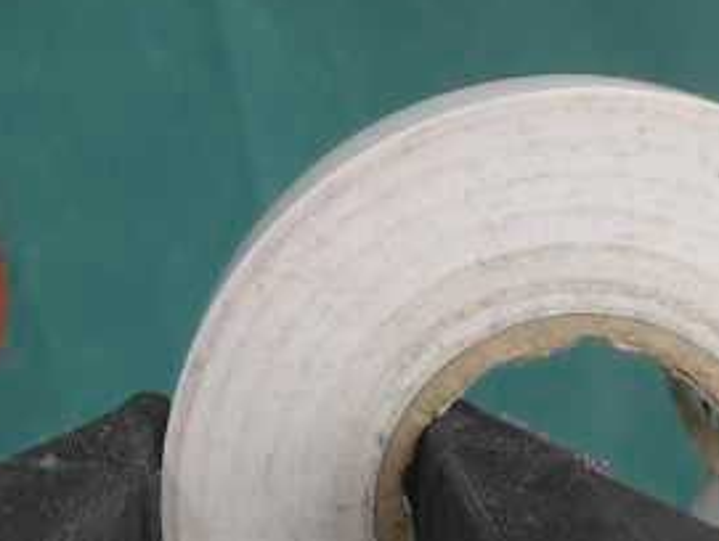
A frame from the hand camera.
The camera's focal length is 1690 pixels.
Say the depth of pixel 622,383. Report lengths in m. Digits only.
0.38
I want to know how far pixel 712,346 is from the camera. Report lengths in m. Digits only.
0.14
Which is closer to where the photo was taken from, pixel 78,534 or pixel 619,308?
pixel 78,534
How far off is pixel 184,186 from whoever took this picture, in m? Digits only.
0.38
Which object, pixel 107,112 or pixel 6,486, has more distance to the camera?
pixel 107,112
